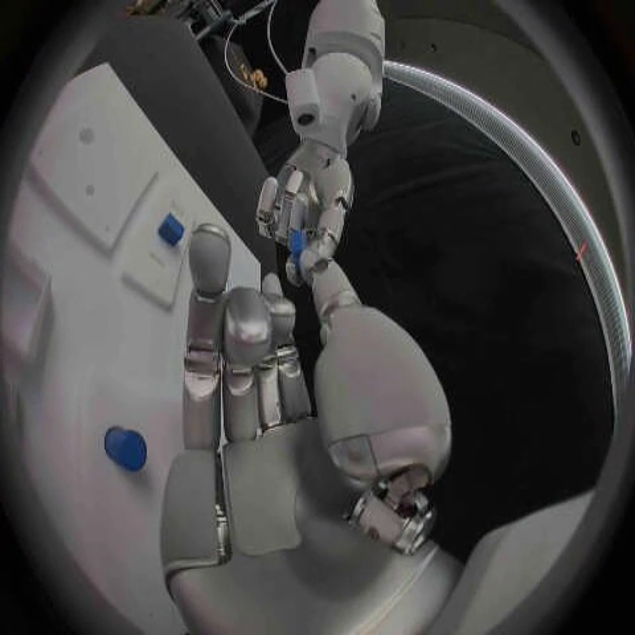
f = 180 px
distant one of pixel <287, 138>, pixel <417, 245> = pixel <287, 138>
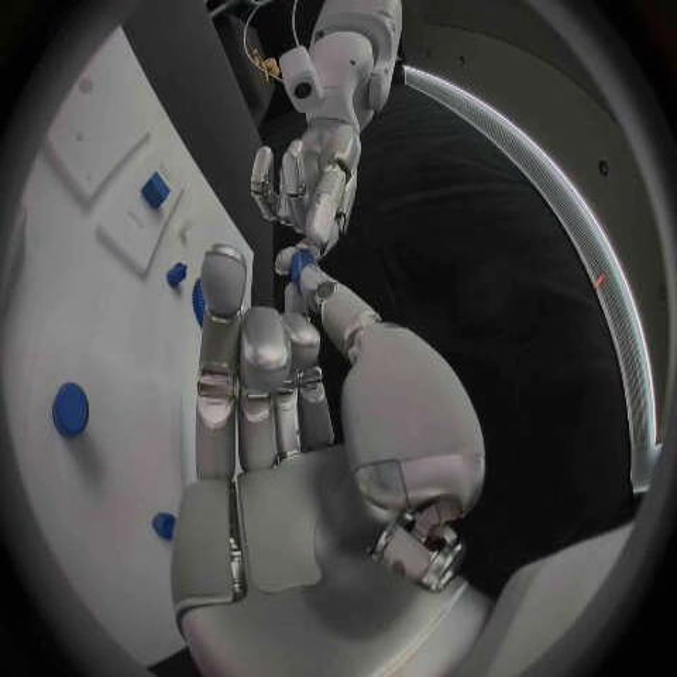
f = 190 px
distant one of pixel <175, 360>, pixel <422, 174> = pixel <422, 174>
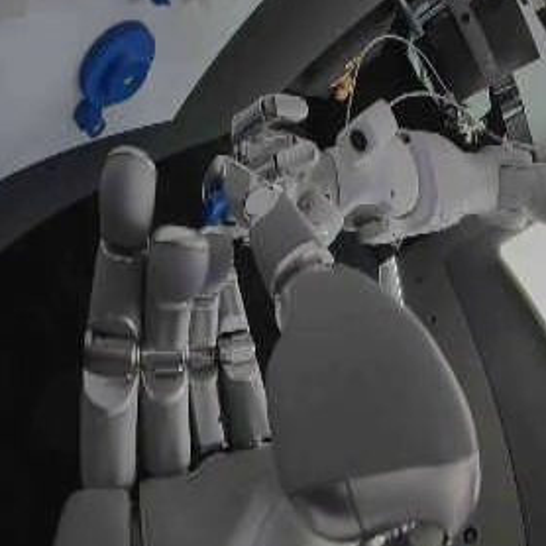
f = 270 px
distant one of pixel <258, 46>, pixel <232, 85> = pixel <232, 85>
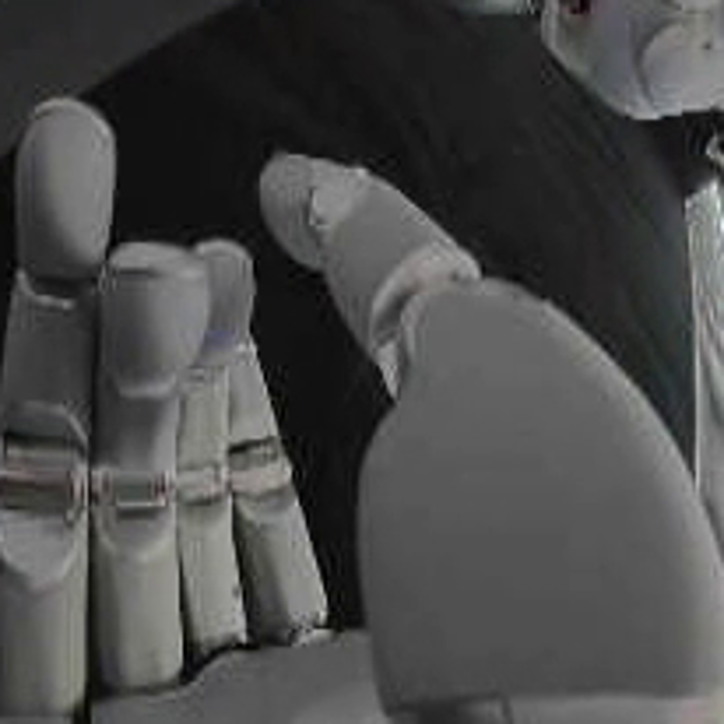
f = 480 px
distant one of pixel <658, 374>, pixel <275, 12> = pixel <658, 374>
